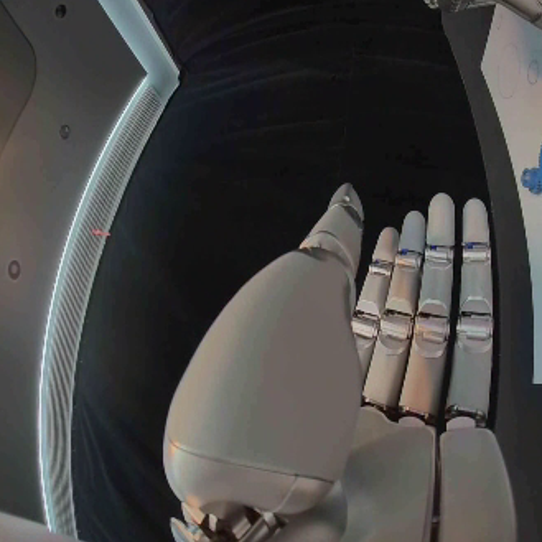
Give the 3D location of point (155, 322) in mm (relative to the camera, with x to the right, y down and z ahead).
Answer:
(-471, 160, 853)

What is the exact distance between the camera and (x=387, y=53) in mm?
691

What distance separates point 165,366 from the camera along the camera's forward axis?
0.78 meters

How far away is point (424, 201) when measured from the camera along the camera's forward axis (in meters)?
0.52

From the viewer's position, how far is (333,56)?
807 millimetres

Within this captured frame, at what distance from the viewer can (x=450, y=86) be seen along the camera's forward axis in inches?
21.47

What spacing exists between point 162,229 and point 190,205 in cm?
17.1

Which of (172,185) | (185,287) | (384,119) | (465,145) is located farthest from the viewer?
(172,185)

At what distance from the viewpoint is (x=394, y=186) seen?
0.57 m

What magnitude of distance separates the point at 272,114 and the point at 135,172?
0.93m

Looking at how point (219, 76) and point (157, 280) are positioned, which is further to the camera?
point (219, 76)

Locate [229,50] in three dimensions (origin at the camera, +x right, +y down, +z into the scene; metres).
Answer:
(-0.311, -1.092, 1.157)

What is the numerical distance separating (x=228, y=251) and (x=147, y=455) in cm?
76.0

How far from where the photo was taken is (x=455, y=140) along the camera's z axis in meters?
0.51

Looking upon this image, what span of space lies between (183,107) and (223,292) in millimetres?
1039

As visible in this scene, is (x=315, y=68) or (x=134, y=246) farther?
(x=134, y=246)

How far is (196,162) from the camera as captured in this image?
0.98 m

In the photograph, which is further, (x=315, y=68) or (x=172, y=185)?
(x=172, y=185)

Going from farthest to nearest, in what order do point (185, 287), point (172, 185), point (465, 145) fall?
point (172, 185) > point (185, 287) > point (465, 145)

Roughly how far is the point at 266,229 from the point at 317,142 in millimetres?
307

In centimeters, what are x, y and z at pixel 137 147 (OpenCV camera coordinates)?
(-87.4, -61.2, 124.6)

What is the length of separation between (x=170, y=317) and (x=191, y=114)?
2.938 feet

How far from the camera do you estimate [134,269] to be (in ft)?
3.25
